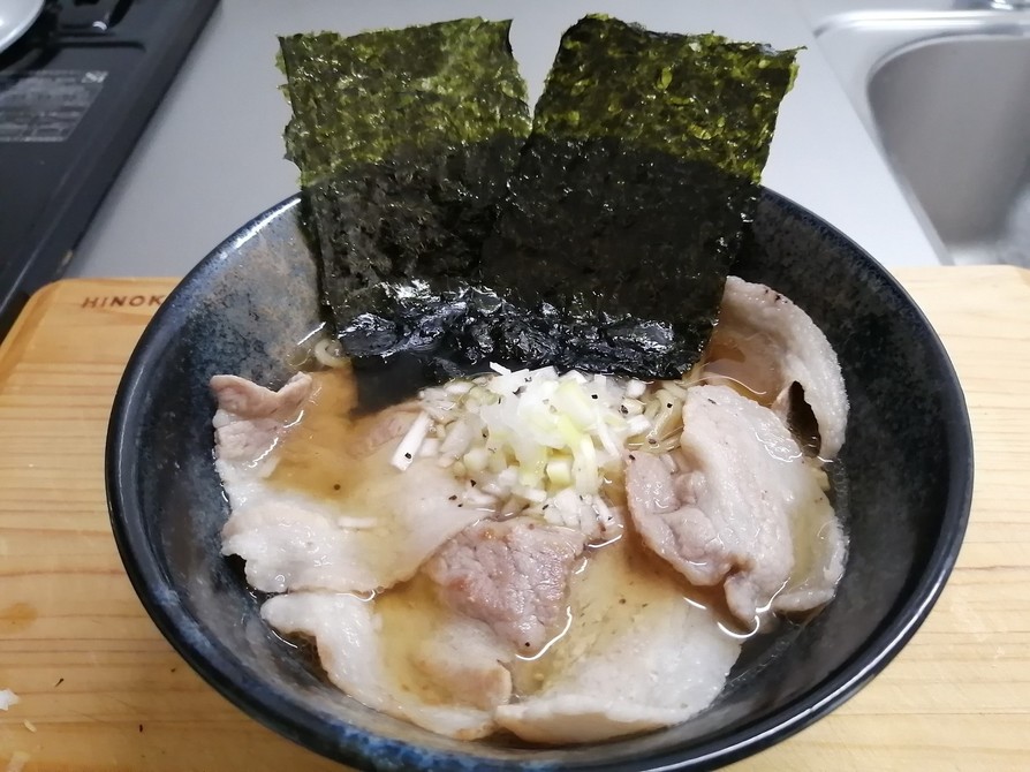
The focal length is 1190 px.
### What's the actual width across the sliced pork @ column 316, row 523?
5.3 centimeters

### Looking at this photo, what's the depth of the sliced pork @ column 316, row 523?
26.1 centimeters

